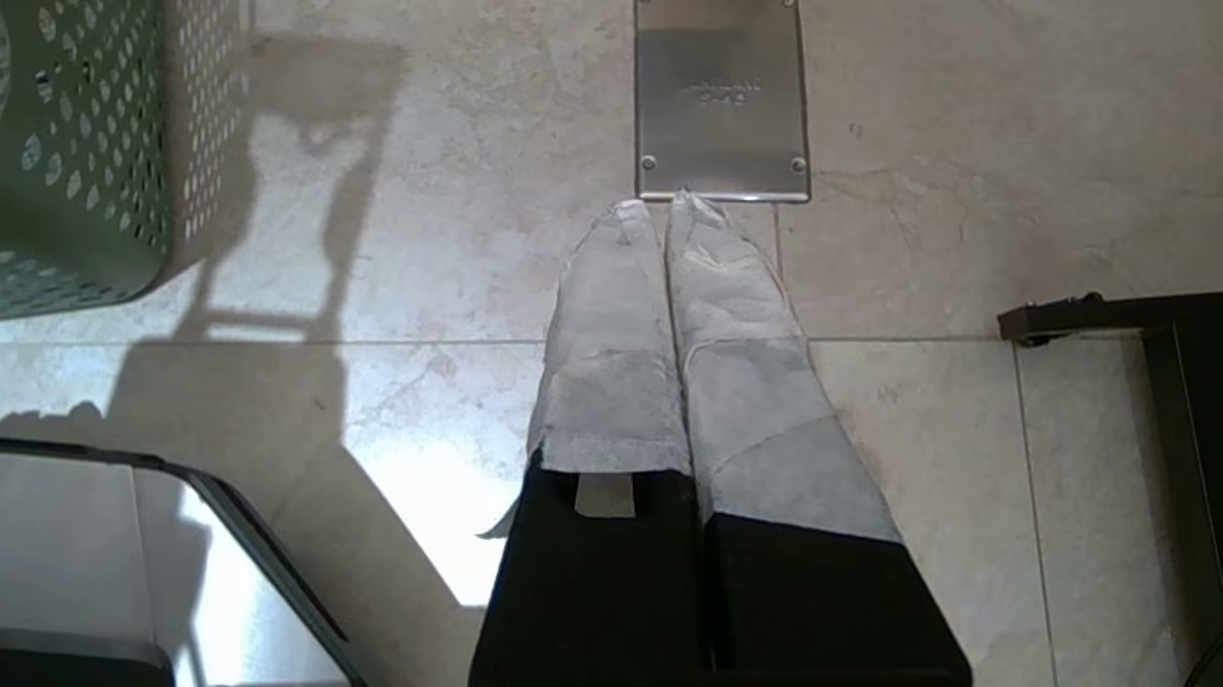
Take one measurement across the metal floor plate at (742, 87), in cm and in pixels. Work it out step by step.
Physical size ≈ 14.6 cm
Edges: (636, 87), (803, 87)
Size in the image = 803 − 636 = 167 px
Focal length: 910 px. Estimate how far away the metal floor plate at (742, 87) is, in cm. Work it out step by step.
Depth = focal length × physical size ÷ size in the image = 910 × 14.6 ÷ 167 = 79.6 cm
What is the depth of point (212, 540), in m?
0.453
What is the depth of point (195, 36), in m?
0.810
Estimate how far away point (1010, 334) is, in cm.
71.7
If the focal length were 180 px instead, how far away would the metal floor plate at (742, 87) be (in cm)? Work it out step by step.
Depth = focal length × physical size ÷ size in the image = 180 × 14.6 ÷ 167 = 15.7 cm
